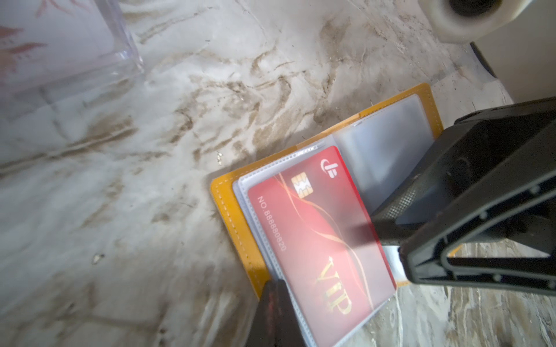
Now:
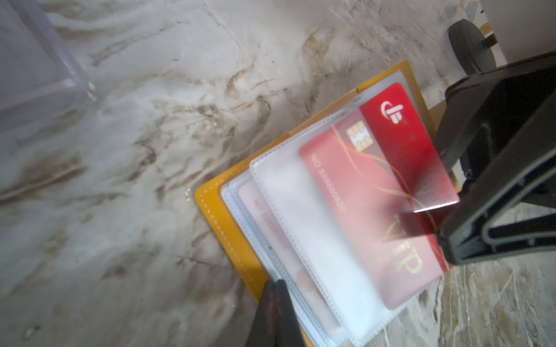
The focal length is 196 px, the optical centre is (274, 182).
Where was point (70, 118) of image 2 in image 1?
[123, 86]
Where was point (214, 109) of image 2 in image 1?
[241, 85]
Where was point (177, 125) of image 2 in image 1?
[210, 98]
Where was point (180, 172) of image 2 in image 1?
[213, 138]
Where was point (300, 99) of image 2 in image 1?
[318, 80]
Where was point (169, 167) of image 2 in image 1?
[204, 134]
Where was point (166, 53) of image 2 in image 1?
[199, 34]
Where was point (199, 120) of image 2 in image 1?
[228, 94]
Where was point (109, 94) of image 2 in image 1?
[153, 68]
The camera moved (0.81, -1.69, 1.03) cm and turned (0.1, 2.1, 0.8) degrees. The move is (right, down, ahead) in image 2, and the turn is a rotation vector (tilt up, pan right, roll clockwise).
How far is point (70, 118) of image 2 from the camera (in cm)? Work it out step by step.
Match in image 1: (123, 86)
Lens distortion: small, but non-square pixels can throw off triangulation
Depth by eye ≈ 8.2 cm
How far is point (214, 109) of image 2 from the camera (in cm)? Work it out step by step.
Match in image 1: (241, 85)
Lens distortion: small, but non-square pixels can throw off triangulation
Depth by eye ≈ 11.1 cm
